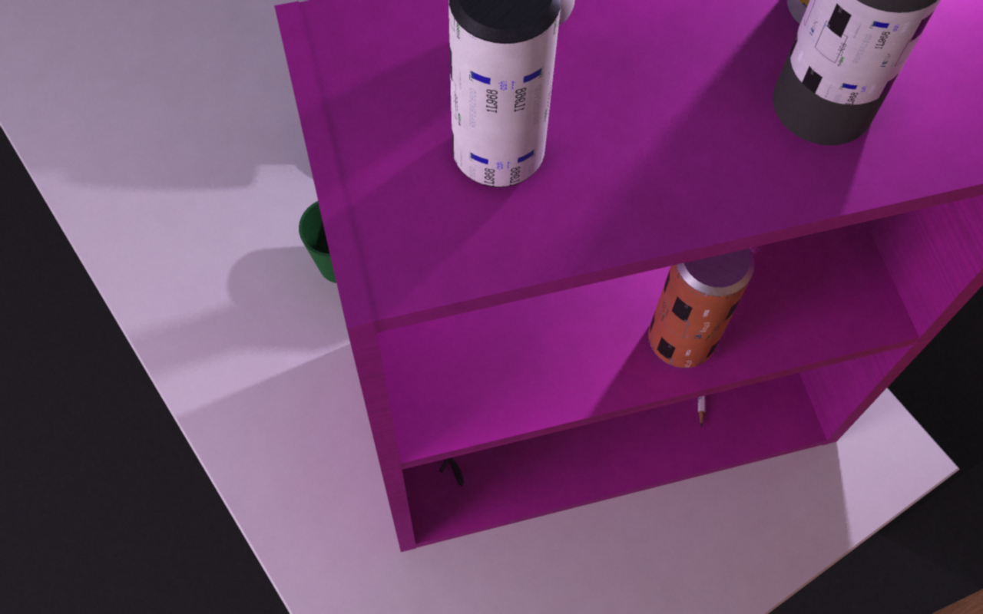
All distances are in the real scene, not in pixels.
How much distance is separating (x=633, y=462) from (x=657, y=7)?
519mm

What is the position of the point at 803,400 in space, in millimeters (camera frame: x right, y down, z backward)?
(313, 94, -1109)

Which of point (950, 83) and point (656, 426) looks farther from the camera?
point (656, 426)

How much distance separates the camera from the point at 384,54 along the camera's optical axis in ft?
2.186

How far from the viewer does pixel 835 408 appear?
1055mm

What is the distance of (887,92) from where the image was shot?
24.17 inches

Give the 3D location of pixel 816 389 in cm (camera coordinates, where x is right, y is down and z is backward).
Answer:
(32.0, 8.1, -108.8)

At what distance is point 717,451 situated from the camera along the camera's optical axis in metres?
1.084

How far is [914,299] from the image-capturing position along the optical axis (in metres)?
0.862

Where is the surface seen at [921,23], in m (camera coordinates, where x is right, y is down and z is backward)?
(0.216, -0.143, -0.555)

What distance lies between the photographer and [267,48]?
1306mm

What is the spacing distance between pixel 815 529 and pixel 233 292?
0.638 m

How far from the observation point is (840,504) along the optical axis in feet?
3.540

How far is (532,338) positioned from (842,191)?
0.299 metres

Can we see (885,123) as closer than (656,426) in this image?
Yes

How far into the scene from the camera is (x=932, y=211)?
31.76 inches

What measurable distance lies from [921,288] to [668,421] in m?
0.320

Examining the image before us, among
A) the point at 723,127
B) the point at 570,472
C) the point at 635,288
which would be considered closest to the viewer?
the point at 723,127

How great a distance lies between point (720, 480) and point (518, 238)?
1.835ft

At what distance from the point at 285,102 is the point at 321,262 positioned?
253mm

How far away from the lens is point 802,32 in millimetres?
599

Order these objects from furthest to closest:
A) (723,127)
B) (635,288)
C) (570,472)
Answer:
(570,472), (635,288), (723,127)
